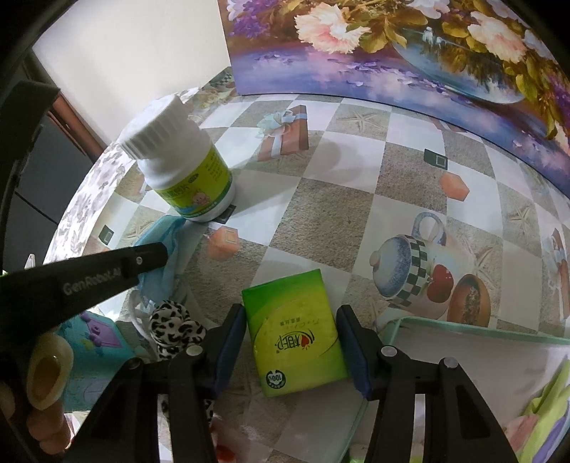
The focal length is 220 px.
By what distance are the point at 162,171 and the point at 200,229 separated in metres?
0.071

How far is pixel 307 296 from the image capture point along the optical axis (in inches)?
4.54

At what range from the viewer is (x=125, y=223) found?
0.213 metres

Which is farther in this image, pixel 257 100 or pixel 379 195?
pixel 257 100

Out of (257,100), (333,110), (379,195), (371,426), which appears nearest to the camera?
(371,426)

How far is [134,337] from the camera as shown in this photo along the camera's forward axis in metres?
0.154

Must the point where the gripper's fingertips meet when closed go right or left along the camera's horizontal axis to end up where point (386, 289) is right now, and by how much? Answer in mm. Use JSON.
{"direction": "right", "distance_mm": 62}

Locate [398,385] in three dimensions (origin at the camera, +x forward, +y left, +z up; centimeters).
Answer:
(5.6, -3.6, -4.5)

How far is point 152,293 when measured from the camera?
0.447ft

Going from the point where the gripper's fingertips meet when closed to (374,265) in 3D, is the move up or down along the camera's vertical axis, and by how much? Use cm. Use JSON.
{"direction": "up", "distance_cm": 2.6}

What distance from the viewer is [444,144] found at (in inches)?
6.42

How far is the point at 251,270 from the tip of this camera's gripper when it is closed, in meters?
0.045

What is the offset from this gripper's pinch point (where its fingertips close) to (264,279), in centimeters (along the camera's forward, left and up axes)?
(2.2, 1.8, 1.7)

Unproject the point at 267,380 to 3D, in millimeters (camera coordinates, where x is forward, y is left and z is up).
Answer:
(100, 11, -68)

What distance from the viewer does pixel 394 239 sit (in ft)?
0.464

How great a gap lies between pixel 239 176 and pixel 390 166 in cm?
13.9

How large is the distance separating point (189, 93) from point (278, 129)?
319 mm

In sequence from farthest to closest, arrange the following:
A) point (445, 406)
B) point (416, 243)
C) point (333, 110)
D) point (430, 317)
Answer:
point (333, 110) → point (416, 243) → point (430, 317) → point (445, 406)

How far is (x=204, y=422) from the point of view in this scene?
46mm

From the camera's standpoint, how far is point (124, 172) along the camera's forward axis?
0.894 feet

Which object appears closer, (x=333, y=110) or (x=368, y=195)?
(x=368, y=195)

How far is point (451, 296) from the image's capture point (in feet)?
0.381

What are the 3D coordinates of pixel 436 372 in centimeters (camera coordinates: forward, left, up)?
(6.2, -5.8, -4.8)

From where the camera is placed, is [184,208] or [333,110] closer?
[184,208]

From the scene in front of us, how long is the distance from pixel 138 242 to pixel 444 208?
243mm

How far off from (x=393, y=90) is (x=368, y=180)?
14.5 cm

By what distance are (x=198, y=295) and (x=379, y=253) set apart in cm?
13.7
